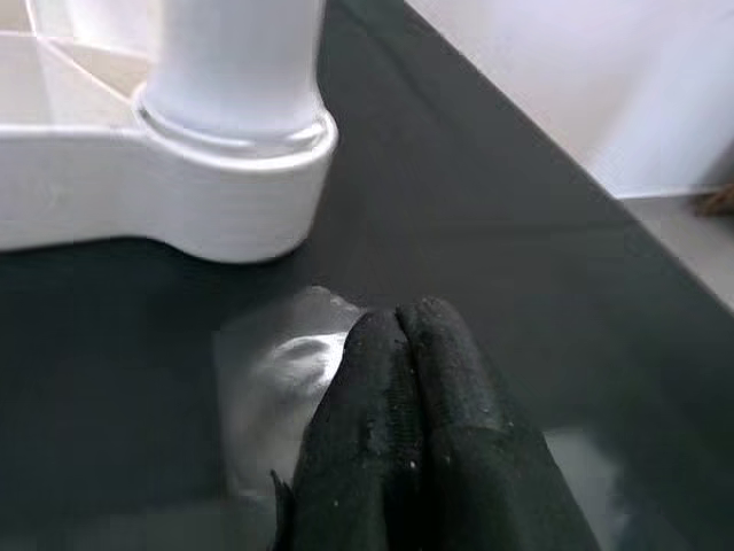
The nearer to the camera, of point <680, 435> and point <321, 409>, is point <321, 409>.
Point <686, 414> sits deeper in the scene than point <415, 387>, by 156mm.
The distance between the lens and point <6, 257> is 193mm.
The estimated depth of point <467, 265> from the camera is 263mm.
The range from the camera to point <278, 231> is 220mm.
The distance separating point <321, 409> and point <278, 231> is roughly 160mm.
